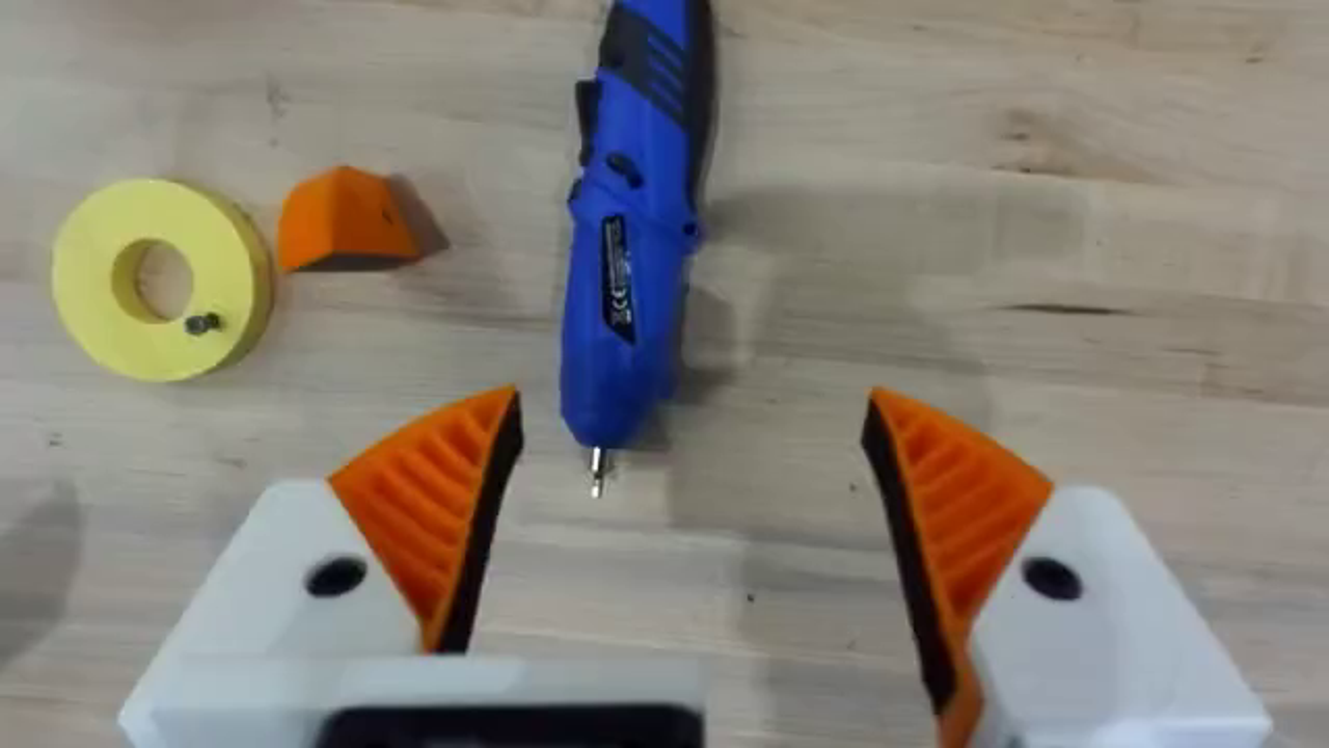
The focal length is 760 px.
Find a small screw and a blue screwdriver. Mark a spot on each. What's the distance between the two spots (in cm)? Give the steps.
Small screw: at (200, 323), depth ≈ 32.6 cm
Blue screwdriver: at (648, 94), depth ≈ 30.2 cm
Gap in the image plane ≈ 21.4 cm
Depth gap = 32.6 - 30.2 = 2.4 cm
Total distance = sqrt(gap in the image plane^2 + depth gap^2) = sqrt(21.4^2 + 2.4^2) = 21.5 cm
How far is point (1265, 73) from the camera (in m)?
0.336
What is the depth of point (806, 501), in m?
0.362
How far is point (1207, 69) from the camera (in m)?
0.336
